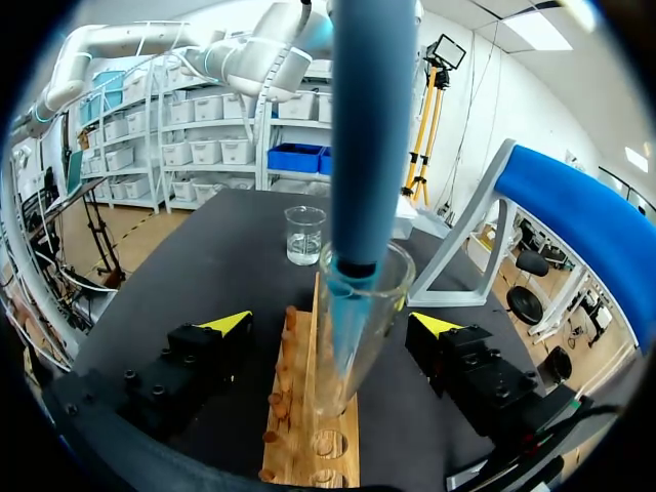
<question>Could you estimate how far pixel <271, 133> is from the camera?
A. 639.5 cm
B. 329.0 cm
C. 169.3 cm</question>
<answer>C</answer>
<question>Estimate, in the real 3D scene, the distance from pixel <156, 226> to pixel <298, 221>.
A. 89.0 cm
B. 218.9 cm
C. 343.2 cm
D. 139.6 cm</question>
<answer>B</answer>
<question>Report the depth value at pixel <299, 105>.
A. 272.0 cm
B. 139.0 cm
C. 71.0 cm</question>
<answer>B</answer>
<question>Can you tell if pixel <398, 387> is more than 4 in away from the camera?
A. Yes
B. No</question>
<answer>A</answer>
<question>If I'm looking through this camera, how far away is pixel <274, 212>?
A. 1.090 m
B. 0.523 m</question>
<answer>B</answer>
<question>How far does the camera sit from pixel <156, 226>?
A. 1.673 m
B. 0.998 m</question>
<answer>A</answer>
